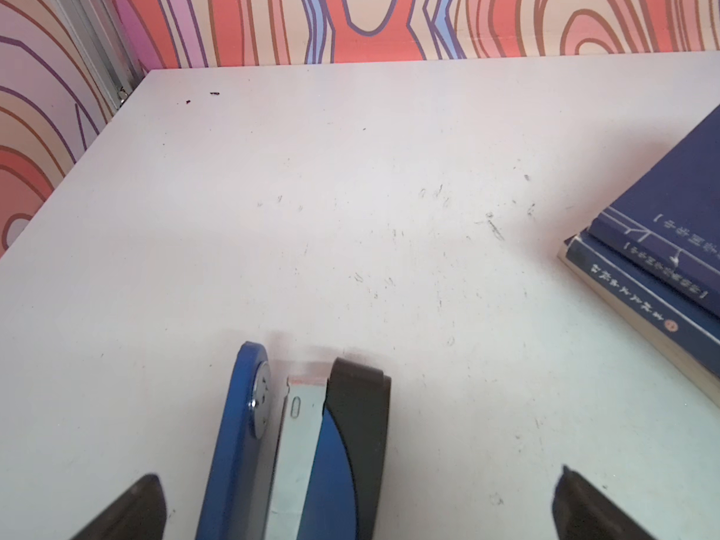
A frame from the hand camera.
> The distance from the gripper fingertips to the blue stapler at pixel [277, 507] is what? A rough figure will do. Answer in a sentence.
The gap from the gripper tips to the blue stapler at pixel [277, 507] is around 2 in.
